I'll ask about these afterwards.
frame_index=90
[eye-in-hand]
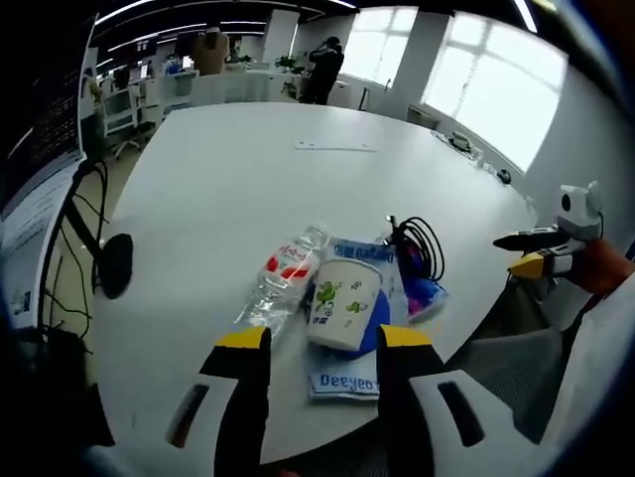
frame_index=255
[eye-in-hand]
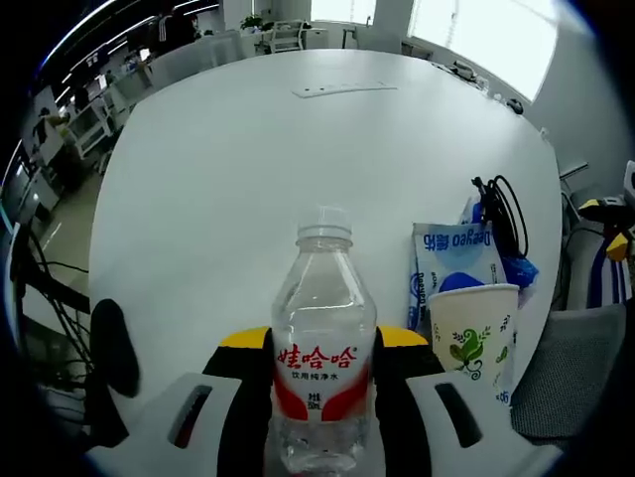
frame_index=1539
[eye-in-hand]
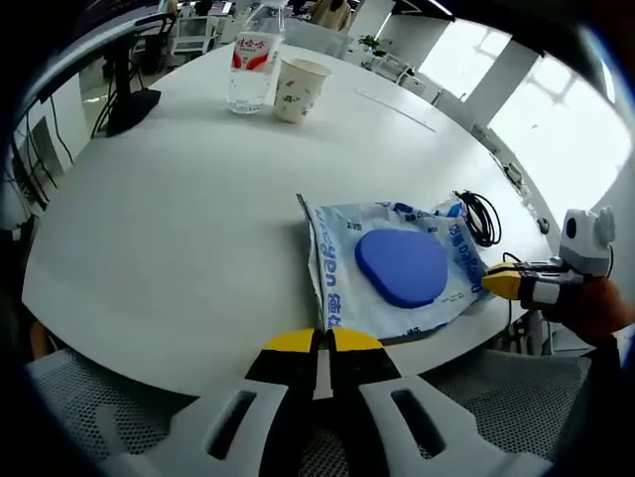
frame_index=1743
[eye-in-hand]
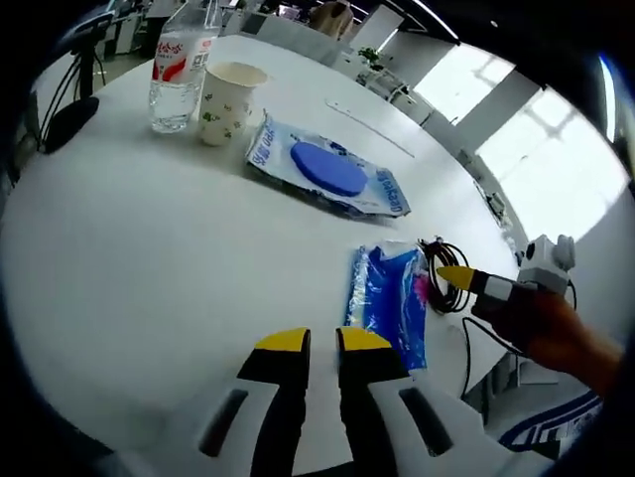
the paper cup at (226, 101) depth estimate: 13.9 centimetres.
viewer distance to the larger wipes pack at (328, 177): 22.9 centimetres.
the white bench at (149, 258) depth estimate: 10.7 centimetres.
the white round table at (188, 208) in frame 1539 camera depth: 13.7 centimetres.
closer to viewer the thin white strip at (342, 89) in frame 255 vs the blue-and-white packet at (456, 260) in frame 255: The blue-and-white packet.
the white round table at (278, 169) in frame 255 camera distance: 23.3 centimetres.
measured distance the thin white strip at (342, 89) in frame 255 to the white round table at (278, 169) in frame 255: 30.3 centimetres.
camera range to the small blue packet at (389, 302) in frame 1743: 18.5 centimetres.
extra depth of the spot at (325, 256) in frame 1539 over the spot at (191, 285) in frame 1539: 3.1 centimetres.
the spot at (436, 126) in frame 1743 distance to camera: 127.5 centimetres.
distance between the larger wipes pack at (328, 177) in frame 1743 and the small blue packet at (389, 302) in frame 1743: 14.6 centimetres.
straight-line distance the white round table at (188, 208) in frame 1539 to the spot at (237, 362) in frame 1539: 11.6 centimetres.
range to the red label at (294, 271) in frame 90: 20.8 centimetres.
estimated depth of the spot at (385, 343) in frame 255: 8.2 centimetres.
